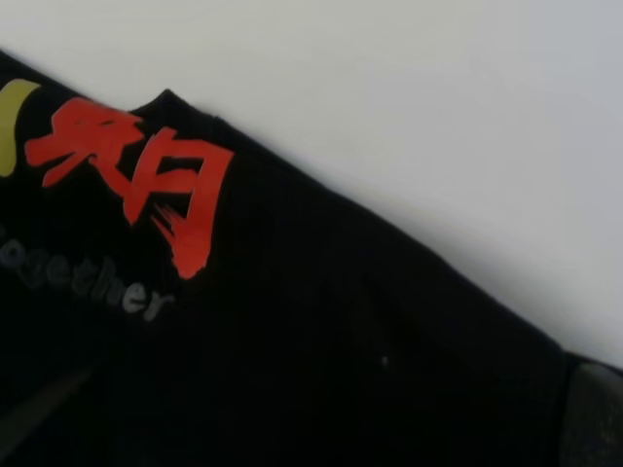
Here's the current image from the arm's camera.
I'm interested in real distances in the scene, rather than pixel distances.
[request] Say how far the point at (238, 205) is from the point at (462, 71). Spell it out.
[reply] Nine centimetres.
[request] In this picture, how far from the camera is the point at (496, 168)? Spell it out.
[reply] Twenty centimetres.
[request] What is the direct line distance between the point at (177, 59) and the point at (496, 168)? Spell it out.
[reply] Twelve centimetres.
